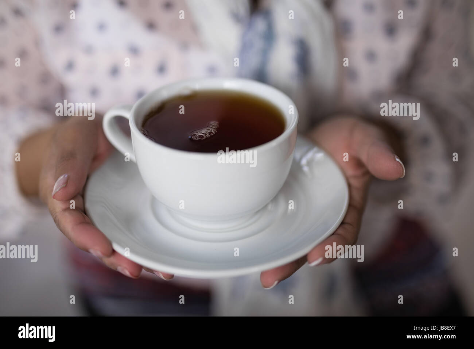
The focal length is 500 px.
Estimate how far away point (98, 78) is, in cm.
38.9
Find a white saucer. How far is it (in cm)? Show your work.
Position in the image: (213, 240)
Opposite edges: (96, 225), (344, 213)
Apparent span = √((344 − 96)² + (225 − 213)²) = 248 px
Real span ≈ 13.8 cm
Depth = focal length × real span / apparent span = 500 × 13.8 / 248 = 27.8 cm
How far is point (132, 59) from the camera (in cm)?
38.5
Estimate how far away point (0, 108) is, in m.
0.383
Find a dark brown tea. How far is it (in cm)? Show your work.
Position in the image: (213, 121)
Opposite edges: (142, 124), (283, 120)
Apparent span = √((283 − 142)² + (124 − 120)²) = 141 px
Real span ≈ 8.1 cm
Depth = focal length × real span / apparent span = 500 × 8.1 / 141 = 28.7 cm
